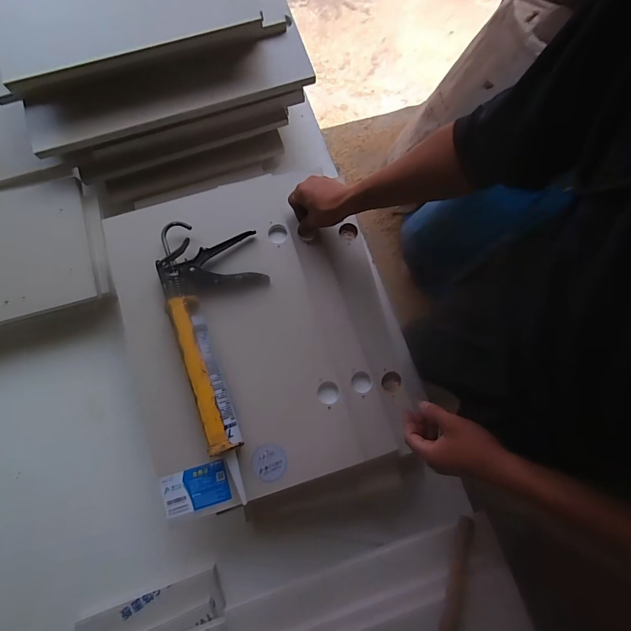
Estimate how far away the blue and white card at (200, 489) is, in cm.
55.2
